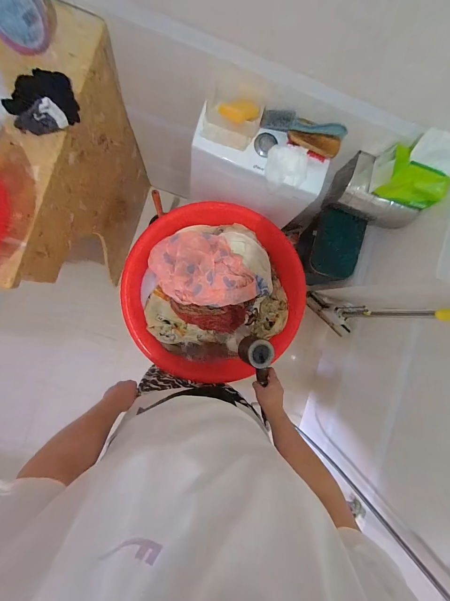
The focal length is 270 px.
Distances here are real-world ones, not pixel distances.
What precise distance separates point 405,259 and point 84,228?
0.98m

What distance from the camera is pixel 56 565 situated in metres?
0.19

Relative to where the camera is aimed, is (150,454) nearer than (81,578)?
No

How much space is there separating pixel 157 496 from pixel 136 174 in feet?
3.70

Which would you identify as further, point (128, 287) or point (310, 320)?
point (310, 320)

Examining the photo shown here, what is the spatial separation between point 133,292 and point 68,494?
578 mm

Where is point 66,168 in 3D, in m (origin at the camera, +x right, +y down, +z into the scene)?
(-0.361, -0.302, 0.615)

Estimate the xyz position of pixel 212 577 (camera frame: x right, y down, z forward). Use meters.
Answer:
(-0.009, 0.202, 0.197)

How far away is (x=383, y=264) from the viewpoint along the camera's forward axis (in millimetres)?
884

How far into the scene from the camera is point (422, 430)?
802mm

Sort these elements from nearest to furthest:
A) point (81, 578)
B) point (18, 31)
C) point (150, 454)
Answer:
point (81, 578) → point (150, 454) → point (18, 31)

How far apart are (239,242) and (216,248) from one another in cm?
8.4

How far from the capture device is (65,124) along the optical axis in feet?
1.70

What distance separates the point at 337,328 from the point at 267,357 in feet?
2.50

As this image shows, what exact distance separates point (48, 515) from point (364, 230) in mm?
1008

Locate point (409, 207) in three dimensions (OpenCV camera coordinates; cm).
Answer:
(48.3, -24.3, 70.7)

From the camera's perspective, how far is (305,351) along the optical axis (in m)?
1.51

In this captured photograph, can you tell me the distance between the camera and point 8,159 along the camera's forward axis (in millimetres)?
535

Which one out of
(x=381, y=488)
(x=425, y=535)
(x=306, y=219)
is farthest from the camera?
(x=306, y=219)

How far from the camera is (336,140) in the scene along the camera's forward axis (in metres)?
0.65

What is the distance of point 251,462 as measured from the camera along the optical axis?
0.31 metres

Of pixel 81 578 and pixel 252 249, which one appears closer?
pixel 81 578

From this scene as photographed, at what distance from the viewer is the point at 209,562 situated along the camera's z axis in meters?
0.21
